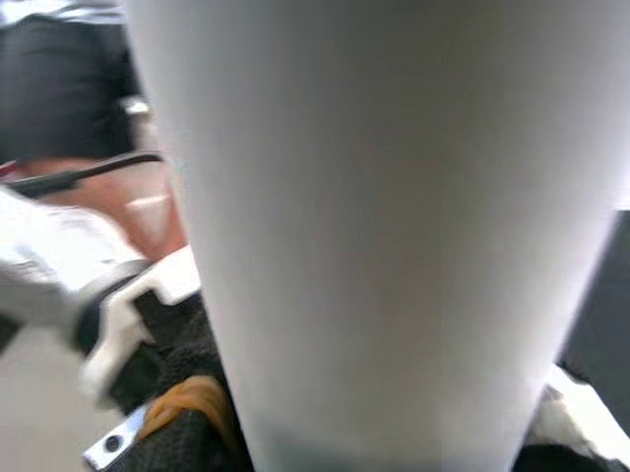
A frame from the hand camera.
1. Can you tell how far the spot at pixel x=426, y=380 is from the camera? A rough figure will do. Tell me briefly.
Depth: 51 millimeters.
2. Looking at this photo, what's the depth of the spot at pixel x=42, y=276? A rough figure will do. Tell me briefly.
I'd estimate 191 millimeters.
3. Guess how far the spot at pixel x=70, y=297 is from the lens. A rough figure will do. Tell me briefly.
Roughly 186 millimeters.
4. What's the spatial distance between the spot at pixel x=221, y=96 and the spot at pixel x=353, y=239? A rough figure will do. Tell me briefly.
I get 19 millimeters.
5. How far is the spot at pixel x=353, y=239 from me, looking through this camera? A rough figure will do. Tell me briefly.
42 millimeters.
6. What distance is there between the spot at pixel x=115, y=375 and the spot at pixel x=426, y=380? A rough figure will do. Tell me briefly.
My estimate is 140 millimeters.
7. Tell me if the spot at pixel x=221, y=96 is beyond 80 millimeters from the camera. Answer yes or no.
no
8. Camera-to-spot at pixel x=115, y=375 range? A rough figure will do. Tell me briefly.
151 millimeters or so.
